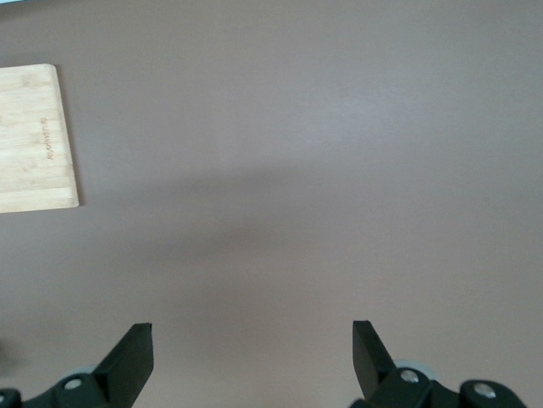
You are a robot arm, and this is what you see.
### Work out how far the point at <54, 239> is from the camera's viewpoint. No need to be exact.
Roughly 61 centimetres from the viewpoint.

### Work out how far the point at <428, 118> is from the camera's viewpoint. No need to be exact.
Roughly 53 centimetres from the viewpoint.

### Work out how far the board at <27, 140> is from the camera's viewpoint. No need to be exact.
Roughly 57 centimetres from the viewpoint.

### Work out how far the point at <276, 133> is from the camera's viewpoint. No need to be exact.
Roughly 55 centimetres from the viewpoint.

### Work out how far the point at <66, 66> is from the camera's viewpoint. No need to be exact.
Roughly 56 centimetres from the viewpoint.

